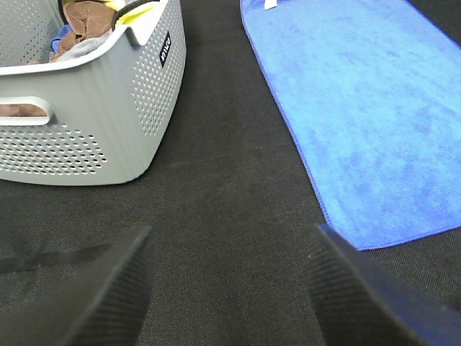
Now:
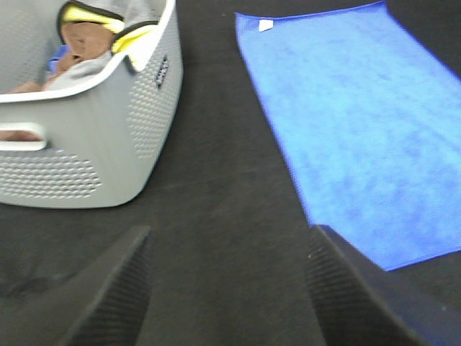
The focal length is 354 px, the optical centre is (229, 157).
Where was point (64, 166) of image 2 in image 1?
[69, 142]
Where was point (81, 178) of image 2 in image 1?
[86, 154]
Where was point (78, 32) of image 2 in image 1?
[80, 11]
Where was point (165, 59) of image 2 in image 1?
[167, 36]
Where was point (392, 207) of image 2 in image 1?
[401, 182]
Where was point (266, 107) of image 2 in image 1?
[272, 85]
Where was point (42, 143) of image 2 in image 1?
[46, 118]
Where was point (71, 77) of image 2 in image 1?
[74, 55]
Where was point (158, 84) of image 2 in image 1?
[162, 61]
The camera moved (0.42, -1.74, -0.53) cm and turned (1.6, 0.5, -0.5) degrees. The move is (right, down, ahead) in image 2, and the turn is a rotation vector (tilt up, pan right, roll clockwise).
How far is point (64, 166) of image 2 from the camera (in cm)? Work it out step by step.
In image 1: (69, 142)
Lens distortion: small
With the camera's turn undone = (69, 142) rotated by (-1.6, -0.5, 0.5) degrees = (65, 150)
Disparity in y = 150 - 166 = -16 px
Pixels from centre = 150 - 157 = -7 px
Depth = (focal length * move down - pixels from centre * move ahead) / disparity = (354 * (-1.74) - (-7) * (-0.53)) / (-16) = (-615.96 - 3.71) / (-16) = -619.67 / (-16) = 38.7 cm
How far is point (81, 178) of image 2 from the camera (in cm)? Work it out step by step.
In image 1: (86, 154)
Lens distortion: small
With the camera's turn undone = (86, 154) rotated by (-1.6, -0.5, 0.5) degrees = (82, 163)
Disparity in y = 163 - 178 = -15 px
Pixels from centre = 163 - 157 = 6 px
Depth = (focal length * move down - pixels from centre * move ahead) / disparity = (354 * (-1.74) - 6 * (-0.53)) / (-15) = (-615.96 - (-3.18)) / (-15) = -612.78 / (-15) = 40.9 cm
